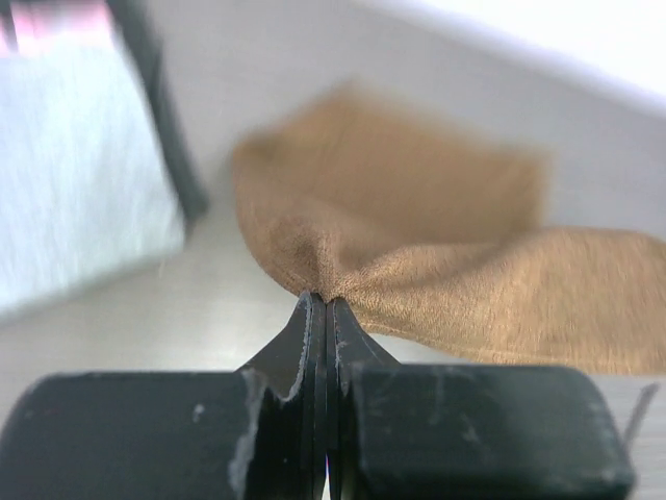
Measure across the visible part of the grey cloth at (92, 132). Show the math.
Actual size ≈ 20.0 cm
Edges: (92, 48), (92, 281)
Apparent size = 281 - 48 = 233 px
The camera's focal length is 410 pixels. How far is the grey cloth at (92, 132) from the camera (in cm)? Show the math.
Depth = focal length · actual size / apparent size = 410 · 20.0 / 233 = 35.2 cm
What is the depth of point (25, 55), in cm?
32.7
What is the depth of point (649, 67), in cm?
61.5
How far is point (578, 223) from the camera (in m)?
0.588
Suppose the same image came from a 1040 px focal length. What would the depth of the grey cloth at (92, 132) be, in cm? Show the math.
Depth = focal length · actual size / apparent size = 1040 · 20.0 / 233 = 89.3 cm
